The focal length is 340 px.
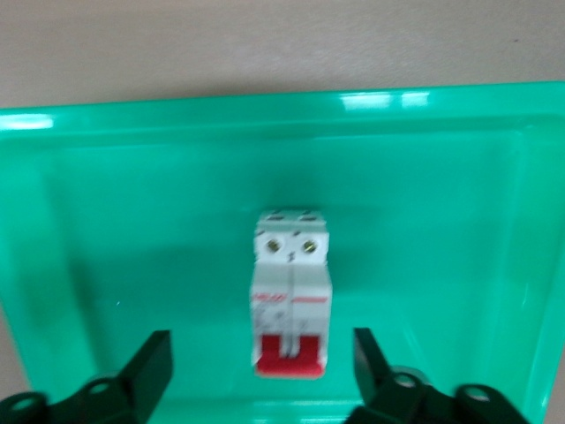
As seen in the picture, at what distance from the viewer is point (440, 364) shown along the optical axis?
0.787ft

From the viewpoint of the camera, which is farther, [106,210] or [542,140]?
[106,210]

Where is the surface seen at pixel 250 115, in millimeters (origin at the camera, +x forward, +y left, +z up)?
(156, 16, 45)

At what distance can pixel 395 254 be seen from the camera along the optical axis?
0.213 m

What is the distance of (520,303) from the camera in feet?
0.678

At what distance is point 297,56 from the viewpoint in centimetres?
17.9

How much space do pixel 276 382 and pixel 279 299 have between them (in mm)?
128

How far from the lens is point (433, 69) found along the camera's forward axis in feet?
0.588

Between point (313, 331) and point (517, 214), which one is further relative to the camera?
point (517, 214)

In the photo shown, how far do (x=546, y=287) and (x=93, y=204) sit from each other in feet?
0.887

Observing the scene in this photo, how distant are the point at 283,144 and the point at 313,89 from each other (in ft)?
0.110

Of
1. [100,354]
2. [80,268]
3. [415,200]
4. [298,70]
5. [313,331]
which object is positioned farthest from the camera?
[100,354]

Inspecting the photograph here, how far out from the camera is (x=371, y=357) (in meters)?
0.124

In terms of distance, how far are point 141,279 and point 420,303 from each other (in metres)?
0.184

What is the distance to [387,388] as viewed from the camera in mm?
104

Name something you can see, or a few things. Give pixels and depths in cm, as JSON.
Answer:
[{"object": "breaker", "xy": [290, 292], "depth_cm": 15.2}]

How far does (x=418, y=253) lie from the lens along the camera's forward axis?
0.212 m

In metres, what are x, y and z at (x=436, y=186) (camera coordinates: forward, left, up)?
(0.198, -0.088, 0.015)
